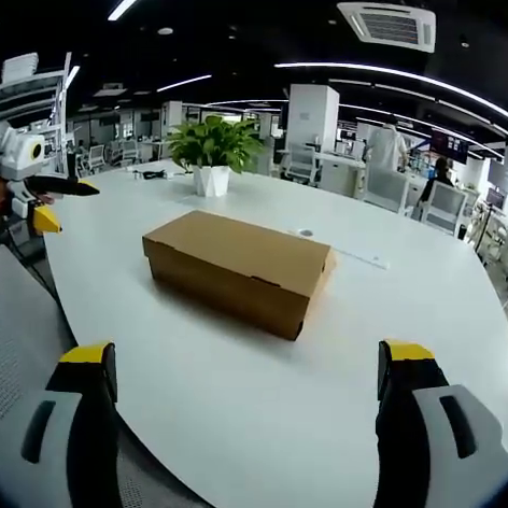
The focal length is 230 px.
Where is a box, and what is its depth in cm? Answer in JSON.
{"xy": [263, 276], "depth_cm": 29.8}
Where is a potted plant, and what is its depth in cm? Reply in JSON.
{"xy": [213, 146], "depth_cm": 75.7}
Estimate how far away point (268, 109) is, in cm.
568.0
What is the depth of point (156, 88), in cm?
515.4
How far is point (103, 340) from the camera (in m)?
0.276
